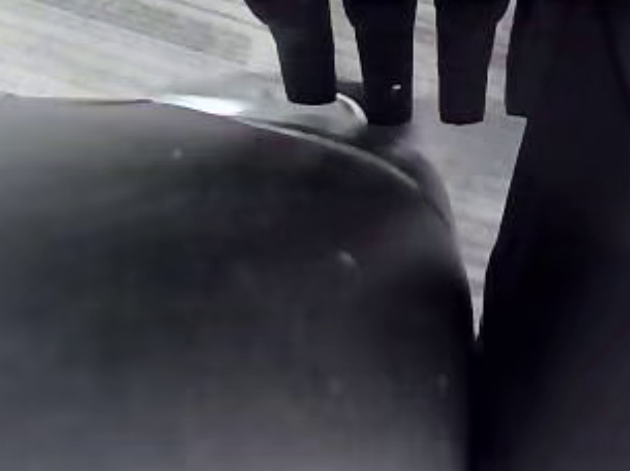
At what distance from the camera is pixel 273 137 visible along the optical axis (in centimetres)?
9.6

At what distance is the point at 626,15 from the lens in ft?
0.149

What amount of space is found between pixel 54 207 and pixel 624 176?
0.052 m

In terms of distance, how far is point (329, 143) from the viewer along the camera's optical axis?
103 mm

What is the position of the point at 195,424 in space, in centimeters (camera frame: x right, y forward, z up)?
(-1.0, 6.2, -1.6)

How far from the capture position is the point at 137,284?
0.064m

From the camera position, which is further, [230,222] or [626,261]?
[230,222]

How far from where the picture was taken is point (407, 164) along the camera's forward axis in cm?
17.6

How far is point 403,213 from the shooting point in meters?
0.084

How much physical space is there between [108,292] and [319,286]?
0.022 meters

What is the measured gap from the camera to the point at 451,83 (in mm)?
148

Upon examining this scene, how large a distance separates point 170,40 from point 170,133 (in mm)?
621

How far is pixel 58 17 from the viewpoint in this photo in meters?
0.685

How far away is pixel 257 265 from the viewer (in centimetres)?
7.4

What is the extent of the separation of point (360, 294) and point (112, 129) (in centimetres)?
3.8

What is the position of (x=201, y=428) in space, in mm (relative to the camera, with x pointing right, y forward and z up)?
(-9, 62, -17)

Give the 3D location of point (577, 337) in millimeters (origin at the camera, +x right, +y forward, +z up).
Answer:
(26, 61, -11)

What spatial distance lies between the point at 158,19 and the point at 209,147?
632mm

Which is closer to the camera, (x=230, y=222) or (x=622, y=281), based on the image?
(x=622, y=281)
